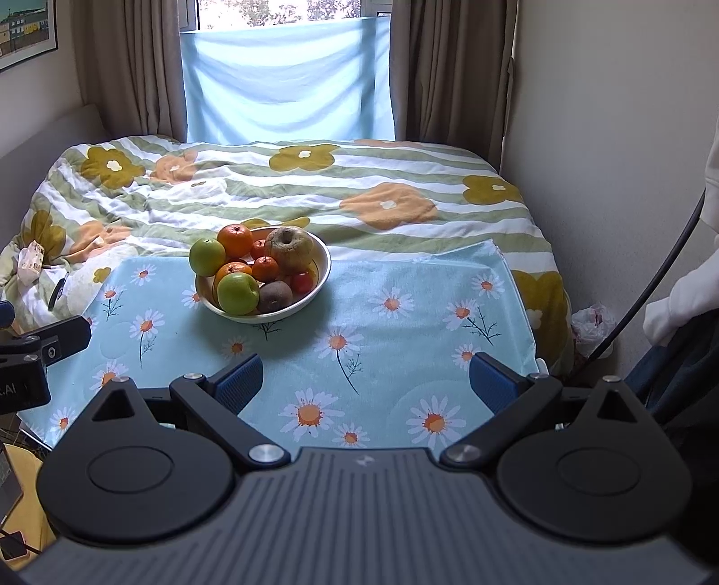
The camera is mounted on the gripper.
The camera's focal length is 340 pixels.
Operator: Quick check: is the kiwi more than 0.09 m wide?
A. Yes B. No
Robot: B. No
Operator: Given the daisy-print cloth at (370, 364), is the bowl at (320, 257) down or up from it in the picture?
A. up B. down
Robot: A. up
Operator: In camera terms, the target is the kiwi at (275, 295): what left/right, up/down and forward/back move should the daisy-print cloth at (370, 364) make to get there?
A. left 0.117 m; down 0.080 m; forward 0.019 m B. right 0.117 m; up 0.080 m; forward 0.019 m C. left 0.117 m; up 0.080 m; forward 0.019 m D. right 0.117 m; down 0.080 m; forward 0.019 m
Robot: C. left 0.117 m; up 0.080 m; forward 0.019 m
